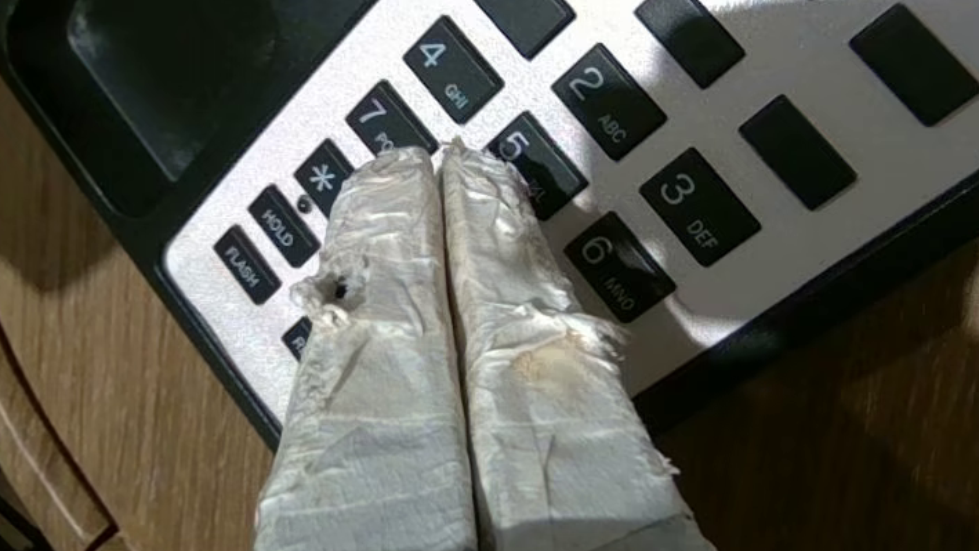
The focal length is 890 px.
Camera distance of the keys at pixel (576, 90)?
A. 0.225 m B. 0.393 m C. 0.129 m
C

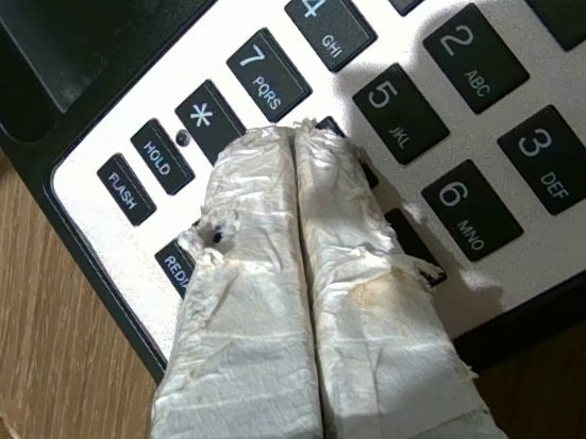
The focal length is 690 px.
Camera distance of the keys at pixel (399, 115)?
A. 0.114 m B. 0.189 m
A

